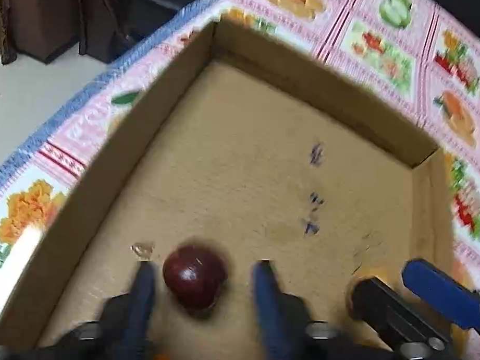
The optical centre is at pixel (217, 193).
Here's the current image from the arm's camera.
Identify the dark red plum and give its position relative to the camera as x, y, z in cm, using the axes x right, y up, z backward.
-0.3, -3.4, -12.1

